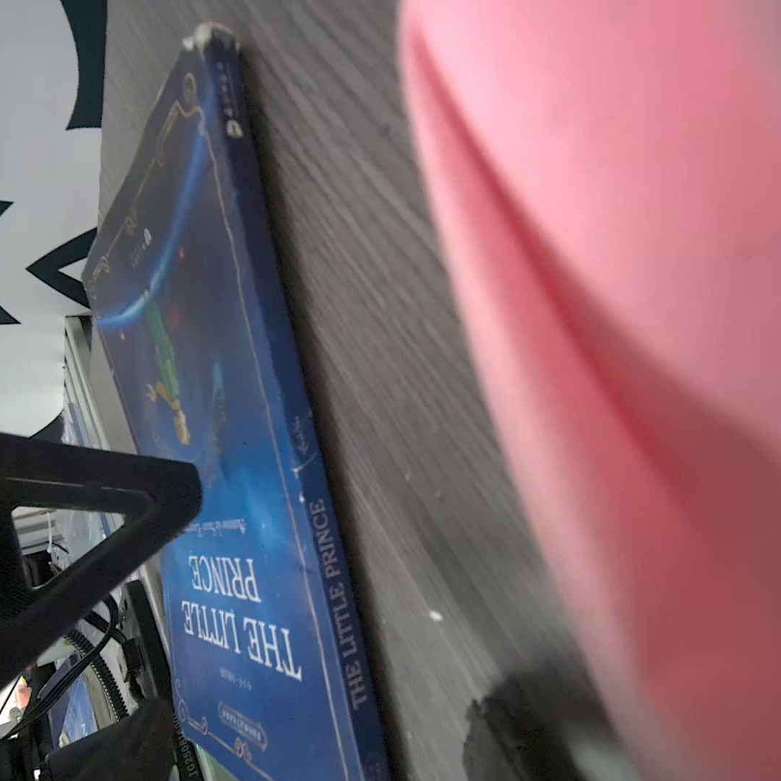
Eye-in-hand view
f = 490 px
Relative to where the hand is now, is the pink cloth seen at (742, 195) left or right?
right
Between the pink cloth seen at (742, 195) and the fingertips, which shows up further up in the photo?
the pink cloth seen at (742, 195)
